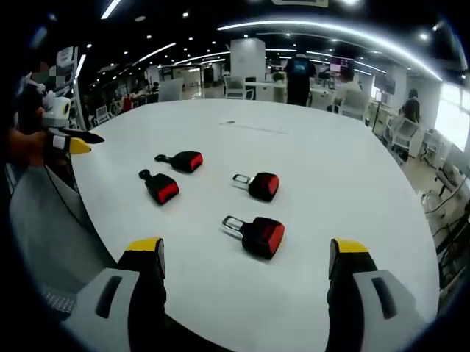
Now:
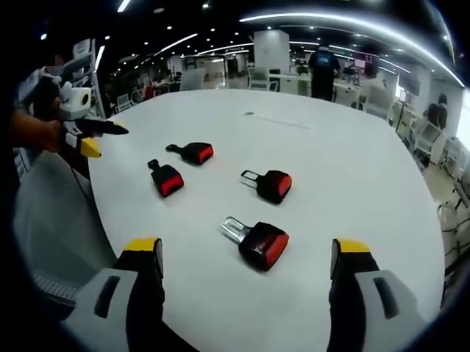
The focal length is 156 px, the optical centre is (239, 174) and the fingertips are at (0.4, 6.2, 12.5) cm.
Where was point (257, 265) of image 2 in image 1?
[261, 255]
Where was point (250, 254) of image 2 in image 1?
[253, 246]
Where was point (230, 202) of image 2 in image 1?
[225, 203]
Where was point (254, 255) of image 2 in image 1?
[257, 246]
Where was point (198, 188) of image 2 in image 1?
[192, 194]
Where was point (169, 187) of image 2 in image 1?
[165, 194]
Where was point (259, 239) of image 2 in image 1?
[260, 232]
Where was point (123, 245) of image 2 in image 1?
[124, 248]
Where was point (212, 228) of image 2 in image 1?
[214, 229]
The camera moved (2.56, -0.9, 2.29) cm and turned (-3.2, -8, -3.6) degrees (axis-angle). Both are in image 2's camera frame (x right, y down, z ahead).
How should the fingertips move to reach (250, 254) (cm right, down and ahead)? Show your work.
In image 1: (253, 246)
Lens distortion: small
Without the rotation = (253, 246) rotated by (3.2, 8, 3.6) degrees = (270, 238)
Disparity in x = 270 - 250 = 20 px
Pixels from centre = 270 - 239 = 31 px
Depth = (focal length * move right - pixels from centre * move ahead) / disparity = (156 * 2.56 - 31 * 2.29) / 20 = (399.36 - 70.99) / 20 = 328.37 / 20 = 16.4 cm
Right of the camera ~ 1.2 cm
Down from the camera ~ 9.4 cm
Offset = (right, down, depth) - fingertips = (1.2, 9.4, 16.4) - (0.4, 6.2, 12.5) = (0.8, 3.2, 3.9) cm
Between the fingers? no
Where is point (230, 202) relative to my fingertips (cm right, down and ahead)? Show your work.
In image 1: (225, 203)
Lens distortion: small
Without the rotation = (225, 203) rotated by (3.2, 8, 3.6) degrees = (245, 194)
Disparity in x = 245 - 230 = 15 px
Pixels from centre = 245 - 239 = 6 px
Depth = (focal length * move right - pixels from centre * move ahead) / disparity = (156 * 2.56 - 6 * 2.29) / 15 = (399.36 - 13.74) / 15 = 385.62 / 15 = 25.7 cm
Right of the camera = (x - centre x) * depth / focal length = (230 - 239) * 25.7 / 156 = -1.5 cm
Down from the camera = (y - centre y) * depth / focal length = (202 - 174) * 25.7 / 156 = 4.6 cm
Offset = (right, down, depth) - fingertips = (-1.5, 4.6, 25.7) - (0.4, 6.2, 12.5) = (-1.9, -1.6, 13.2) cm
Between the fingers? no
